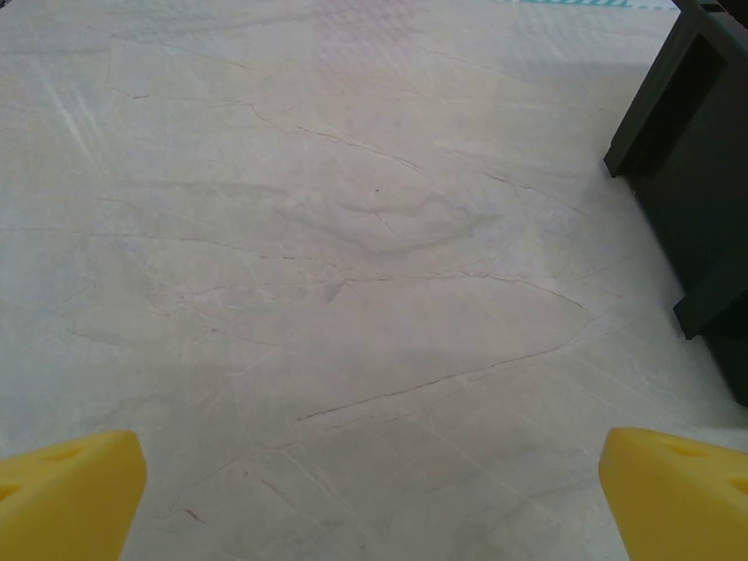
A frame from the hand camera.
the black bin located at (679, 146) left or right of hand:
Right
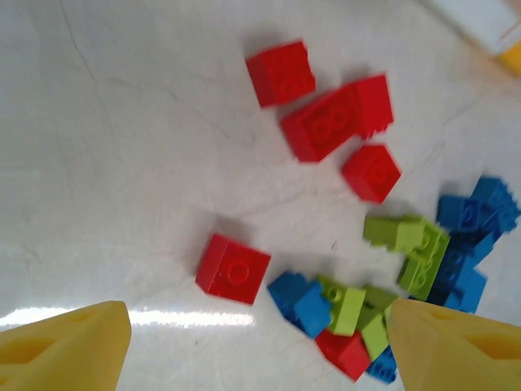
the green brick located at (371, 327) left or right of hand:
Right
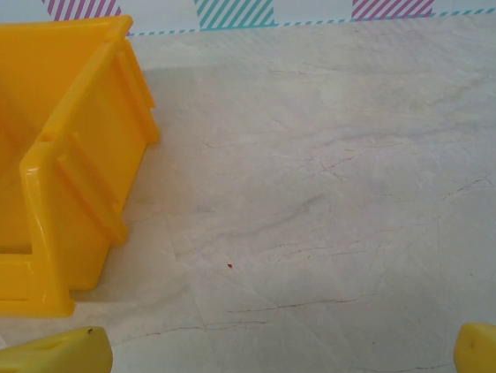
the orange bin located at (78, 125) left or right of hand:
Left
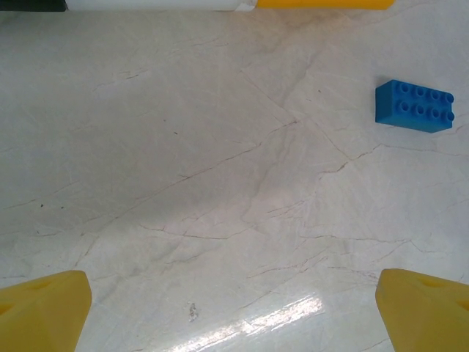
the blue lego left or right of hand:
Right
